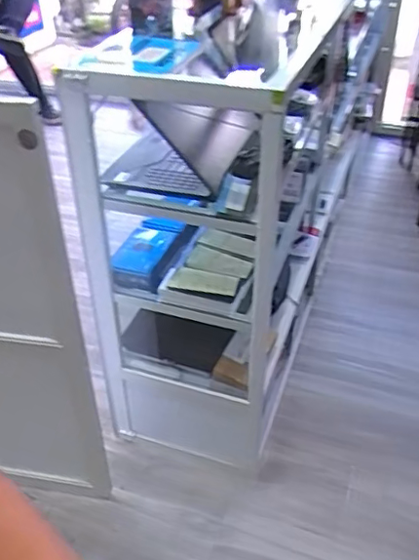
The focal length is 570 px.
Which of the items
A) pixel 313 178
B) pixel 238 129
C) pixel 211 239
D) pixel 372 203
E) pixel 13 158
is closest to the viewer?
pixel 13 158

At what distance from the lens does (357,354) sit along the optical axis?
194.5 centimetres

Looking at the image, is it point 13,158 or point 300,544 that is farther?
point 300,544

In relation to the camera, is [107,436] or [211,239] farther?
[107,436]

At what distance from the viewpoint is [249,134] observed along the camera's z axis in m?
1.281

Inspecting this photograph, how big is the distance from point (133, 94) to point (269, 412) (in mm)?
923

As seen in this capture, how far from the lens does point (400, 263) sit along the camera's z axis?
2370 mm

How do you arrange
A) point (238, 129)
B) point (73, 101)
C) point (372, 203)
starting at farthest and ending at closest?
1. point (372, 203)
2. point (238, 129)
3. point (73, 101)

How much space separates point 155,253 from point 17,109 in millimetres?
649

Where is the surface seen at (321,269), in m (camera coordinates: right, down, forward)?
(0.444, -0.041, 2.294)

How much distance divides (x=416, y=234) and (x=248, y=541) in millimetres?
1537

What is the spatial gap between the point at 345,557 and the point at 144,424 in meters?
0.612

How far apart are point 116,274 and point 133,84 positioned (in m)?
0.453

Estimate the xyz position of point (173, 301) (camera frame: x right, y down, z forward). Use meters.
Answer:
(-0.079, 0.049, 1.269)

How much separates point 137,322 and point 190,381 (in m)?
0.211

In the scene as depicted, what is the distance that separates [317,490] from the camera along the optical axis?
161.5 centimetres

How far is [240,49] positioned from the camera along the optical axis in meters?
1.406

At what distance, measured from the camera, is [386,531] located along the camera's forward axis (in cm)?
150.2

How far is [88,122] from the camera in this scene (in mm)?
1018

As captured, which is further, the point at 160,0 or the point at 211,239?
the point at 211,239

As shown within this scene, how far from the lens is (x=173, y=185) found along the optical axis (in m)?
1.138

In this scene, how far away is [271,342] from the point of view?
140.6 cm

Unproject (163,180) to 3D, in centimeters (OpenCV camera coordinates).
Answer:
(-9.5, -20.2, 116.5)
